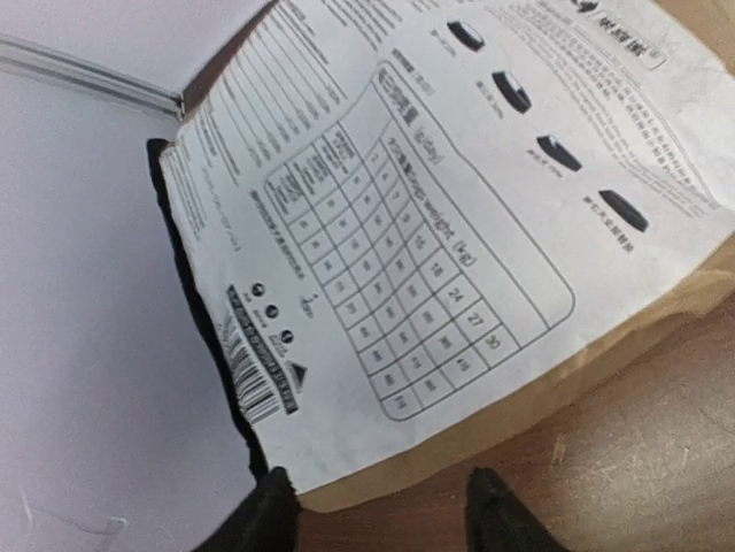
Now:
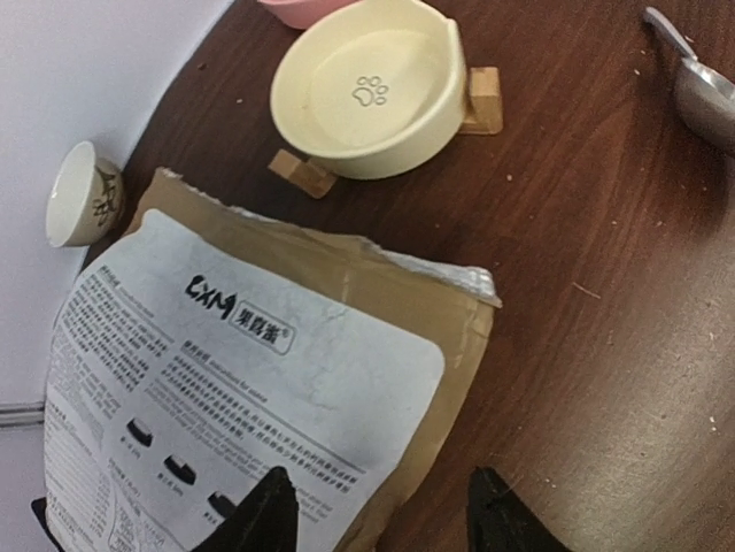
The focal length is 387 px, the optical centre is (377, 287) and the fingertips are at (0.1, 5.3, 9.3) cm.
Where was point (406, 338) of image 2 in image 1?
out of view
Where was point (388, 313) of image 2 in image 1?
out of view
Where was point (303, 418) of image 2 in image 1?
[676, 123]
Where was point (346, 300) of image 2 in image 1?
[725, 66]
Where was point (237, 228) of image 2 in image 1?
out of view
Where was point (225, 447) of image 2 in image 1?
[584, 97]
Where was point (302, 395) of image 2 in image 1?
[668, 108]
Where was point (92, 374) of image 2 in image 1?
out of view
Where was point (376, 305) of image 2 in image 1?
out of view
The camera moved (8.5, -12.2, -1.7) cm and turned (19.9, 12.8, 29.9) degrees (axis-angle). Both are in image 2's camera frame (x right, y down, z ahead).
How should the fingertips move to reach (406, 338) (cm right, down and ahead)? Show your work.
In image 1: out of view, so can't triangulate
Depth by eye ≈ 16.4 cm
Right of the camera = (x − centre x) × depth ÷ focal length = (406 − 377) × 16.4 ÷ 387 = 1.2 cm
Down from the camera = (y − centre y) × depth ÷ focal length = (338 − 287) × 16.4 ÷ 387 = 2.2 cm
Offset = (right, down, depth) − fingertips = (1.2, 2.2, 16.4) − (0.1, 5.3, 9.3) = (1.1, -3.1, 7.1) cm
Between the fingers? no
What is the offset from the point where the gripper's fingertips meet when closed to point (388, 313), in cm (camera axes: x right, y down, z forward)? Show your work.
In image 1: out of view, so can't triangulate
Depth by eye ≈ 16.9 cm
Right of the camera = (x − centre x) × depth ÷ focal length = (388 − 377) × 16.9 ÷ 387 = 0.5 cm
Down from the camera = (y − centre y) × depth ÷ focal length = (313 − 287) × 16.9 ÷ 387 = 1.1 cm
Offset = (right, down, depth) − fingertips = (0.5, 1.1, 16.9) − (0.1, 5.3, 9.3) = (0.4, -4.2, 7.6) cm
Between the fingers? no
